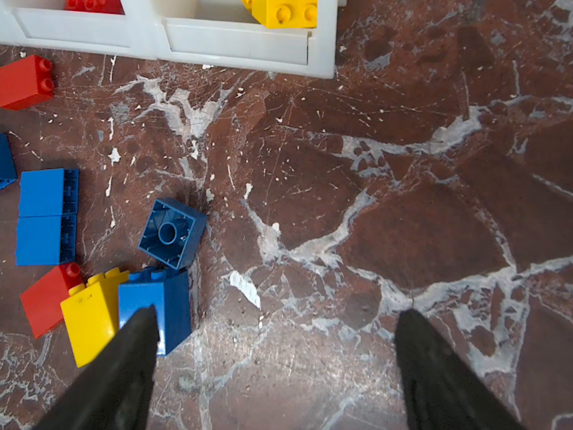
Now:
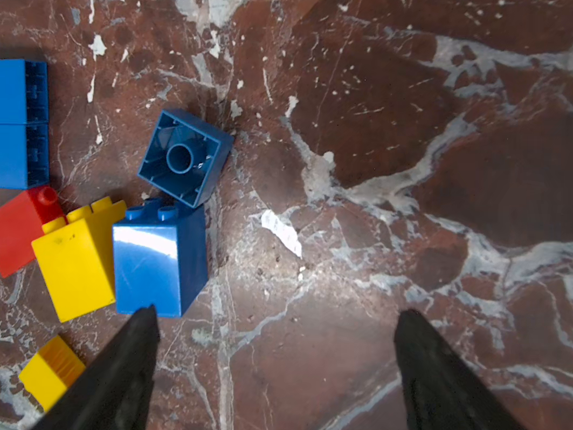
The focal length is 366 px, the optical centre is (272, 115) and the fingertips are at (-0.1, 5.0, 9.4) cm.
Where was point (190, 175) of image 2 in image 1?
[174, 245]
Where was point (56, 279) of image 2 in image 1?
[76, 331]
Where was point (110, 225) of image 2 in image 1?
[117, 285]
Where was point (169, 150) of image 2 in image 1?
[160, 227]
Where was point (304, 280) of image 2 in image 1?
[263, 327]
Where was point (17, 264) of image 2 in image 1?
[46, 326]
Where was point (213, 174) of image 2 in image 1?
[192, 244]
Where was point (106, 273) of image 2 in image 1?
[112, 322]
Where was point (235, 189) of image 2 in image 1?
[210, 256]
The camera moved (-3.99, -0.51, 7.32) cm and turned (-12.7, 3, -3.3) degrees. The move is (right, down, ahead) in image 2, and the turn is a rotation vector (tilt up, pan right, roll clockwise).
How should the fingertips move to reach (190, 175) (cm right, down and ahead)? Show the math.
Same point in image 1: (174, 245)
Lens distortion: small
Corrected for the turn = (174, 245) rotated by (12.7, -3, 3.3) degrees = (154, 154)
Disparity in x = 154 − 190 = -36 px
Pixels from centre = 154 − 272 = -118 px
Depth = (focal length × move right − pixels from centre × move ahead) ÷ disparity = (366 × (-3.99) − (-118) × 7.32) ÷ (-36) = (-1460.34 − (-863.76)) ÷ (-36) = -596.58 ÷ (-36) = 16.6 cm
Right of the camera = (x − centre x) × depth ÷ focal length = (190 − 272) × 16.6 ÷ 366 = -3.7 cm
Down from the camera = (y − centre y) × depth ÷ focal length = (175 − 115) × 16.6 ÷ 366 = 2.7 cm
From the fingertips = (right, down, depth) − fingertips = (-3.7, 2.7, 16.6) − (-0.1, 5.0, 9.4) = (-3.6, -2.3, 7.2) cm
Between the fingers? no
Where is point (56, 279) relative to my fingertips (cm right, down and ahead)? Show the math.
Same point in image 1: (76, 331)
Lens distortion: small, but non-square pixels can throw off triangulation
Depth ≈ 17.1 cm
Right of the camera ≈ -10.1 cm
Down from the camera ≈ 7.2 cm
From the fingertips = (right, down, depth) − fingertips = (-10.1, 7.2, 17.1) − (-0.1, 5.0, 9.4) = (-10.0, 2.2, 7.7) cm
Between the fingers? no
